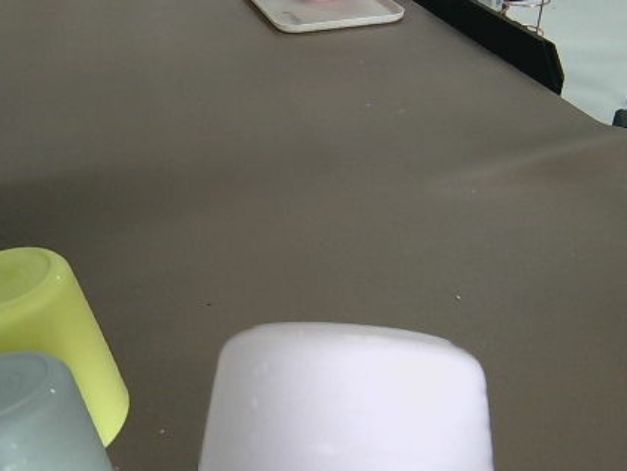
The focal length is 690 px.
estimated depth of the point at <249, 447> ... 0.117 metres
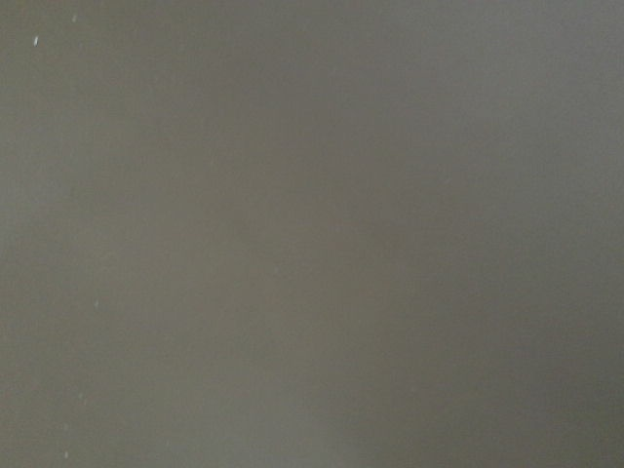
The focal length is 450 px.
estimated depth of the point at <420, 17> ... 0.231 metres
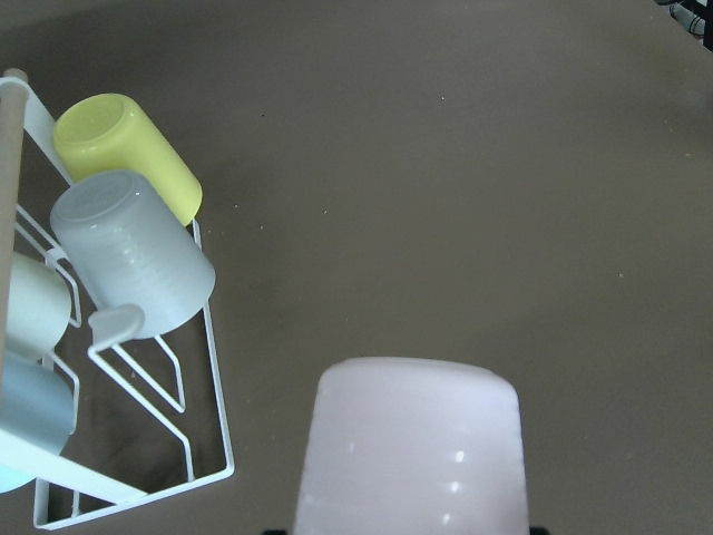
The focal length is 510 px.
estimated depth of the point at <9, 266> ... 0.260 metres
